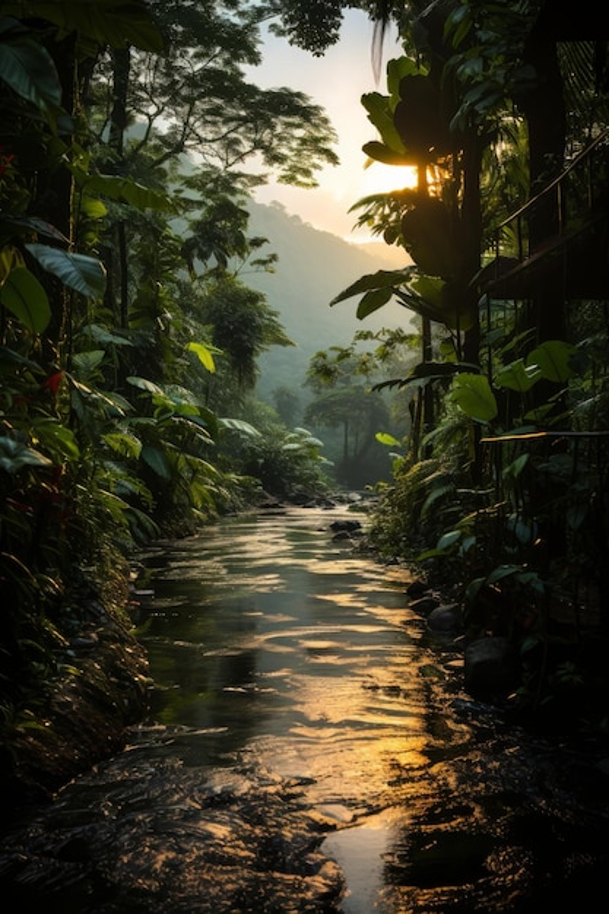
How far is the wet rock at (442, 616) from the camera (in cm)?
615.2
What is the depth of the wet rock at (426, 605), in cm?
684.8
